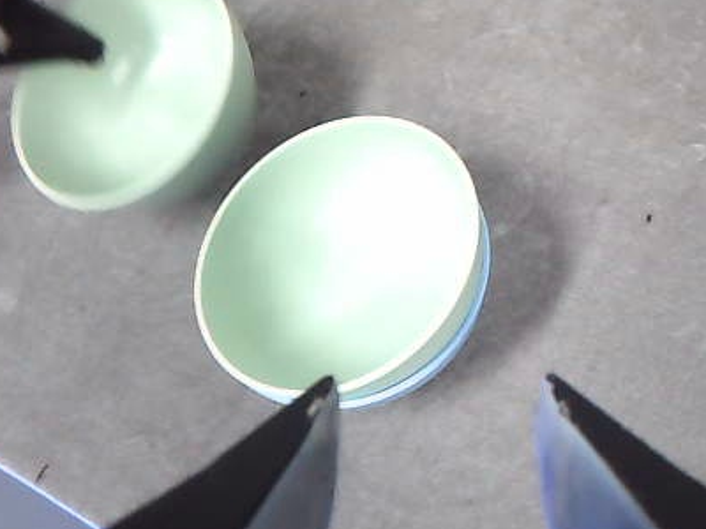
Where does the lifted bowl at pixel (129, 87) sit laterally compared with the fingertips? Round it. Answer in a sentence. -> That's 18 cm to the left.
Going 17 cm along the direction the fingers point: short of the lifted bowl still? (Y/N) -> Y
